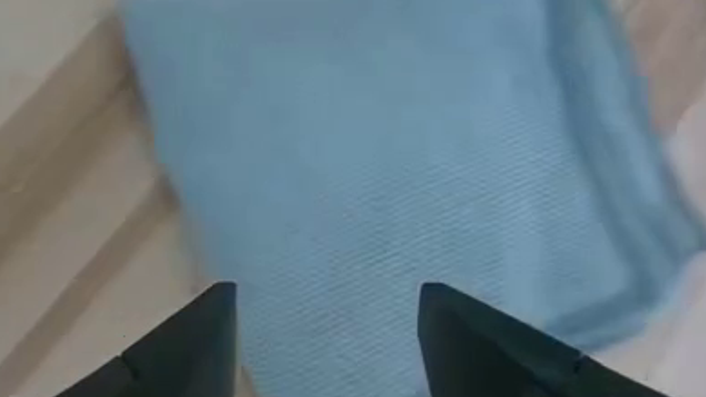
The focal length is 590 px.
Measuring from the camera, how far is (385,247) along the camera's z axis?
18.8cm

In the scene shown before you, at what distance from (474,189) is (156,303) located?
4.23 inches

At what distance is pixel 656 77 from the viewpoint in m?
0.230

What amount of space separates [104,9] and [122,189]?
53 millimetres

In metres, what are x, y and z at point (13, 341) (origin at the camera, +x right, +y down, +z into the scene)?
(-0.092, 0.039, 0.148)

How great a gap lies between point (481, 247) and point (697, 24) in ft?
0.409

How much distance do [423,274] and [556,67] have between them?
3.44 inches

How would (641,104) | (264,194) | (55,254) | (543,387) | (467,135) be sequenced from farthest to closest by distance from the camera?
(641,104), (467,135), (264,194), (55,254), (543,387)

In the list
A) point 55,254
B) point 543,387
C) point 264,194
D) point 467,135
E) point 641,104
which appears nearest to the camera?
point 543,387

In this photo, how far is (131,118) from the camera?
163 mm

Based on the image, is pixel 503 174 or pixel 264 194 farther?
pixel 503 174

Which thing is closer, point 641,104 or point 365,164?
point 365,164

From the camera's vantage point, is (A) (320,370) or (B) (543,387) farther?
(A) (320,370)

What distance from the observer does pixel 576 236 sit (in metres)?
0.213

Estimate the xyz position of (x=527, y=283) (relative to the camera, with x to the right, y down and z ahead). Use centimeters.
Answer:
(5.7, 2.8, 20.5)

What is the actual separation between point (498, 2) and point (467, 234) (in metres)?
0.080

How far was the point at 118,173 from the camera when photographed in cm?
16.1

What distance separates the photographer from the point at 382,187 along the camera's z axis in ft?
0.620

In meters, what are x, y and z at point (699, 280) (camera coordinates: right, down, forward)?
(0.124, 0.030, 0.230)

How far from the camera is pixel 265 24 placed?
0.180m

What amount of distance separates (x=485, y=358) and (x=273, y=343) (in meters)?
0.102

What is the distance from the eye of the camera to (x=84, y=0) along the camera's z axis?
0.161 metres

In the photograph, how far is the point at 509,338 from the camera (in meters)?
0.083
